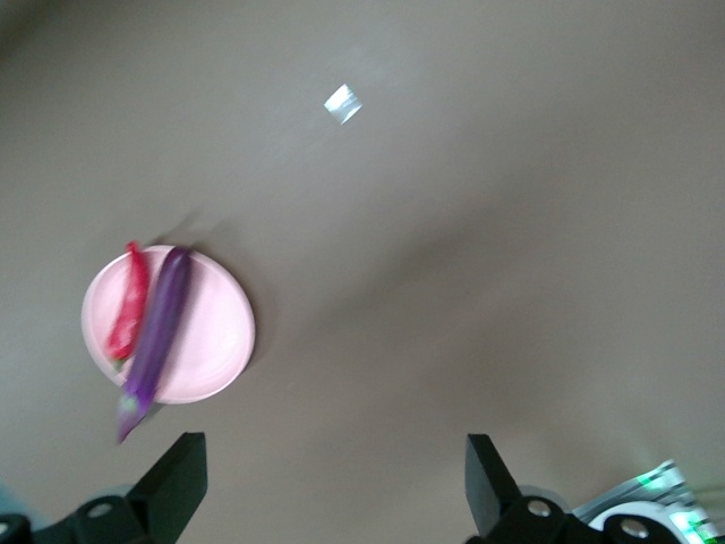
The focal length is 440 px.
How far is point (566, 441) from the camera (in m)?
0.599
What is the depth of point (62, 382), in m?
0.566
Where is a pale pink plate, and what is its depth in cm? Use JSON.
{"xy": [210, 354], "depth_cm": 55.3}
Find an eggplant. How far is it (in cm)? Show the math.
Position in the image: (160, 328)
Opposite edges: (139, 340), (169, 350)
Apparent size = √((169 - 139)² + (350 - 340)²) = 32 px
Real size ≈ 3.5 cm
Distance = focal length × real size / apparent size = 440 × 3.5 / 32 = 48.1 cm
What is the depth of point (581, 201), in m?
0.510
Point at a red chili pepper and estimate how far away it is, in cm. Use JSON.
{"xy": [125, 334], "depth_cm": 51.3}
